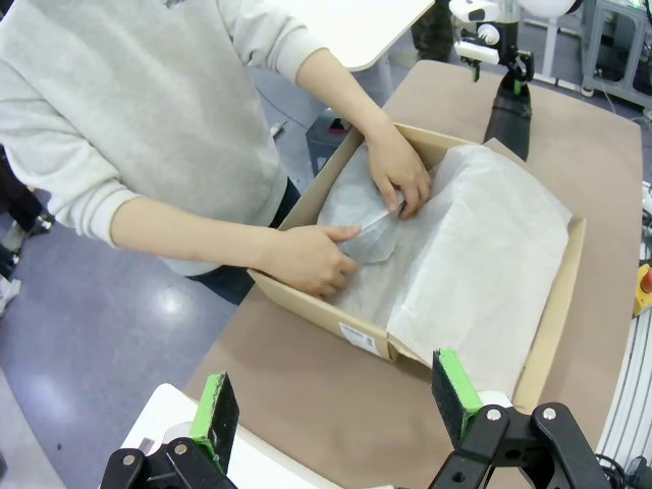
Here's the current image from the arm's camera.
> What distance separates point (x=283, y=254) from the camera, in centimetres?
46.7 cm
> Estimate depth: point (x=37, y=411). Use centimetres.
161.7 cm
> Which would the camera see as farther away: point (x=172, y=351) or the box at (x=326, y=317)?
Point (x=172, y=351)
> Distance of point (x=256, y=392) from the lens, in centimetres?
52.0 cm
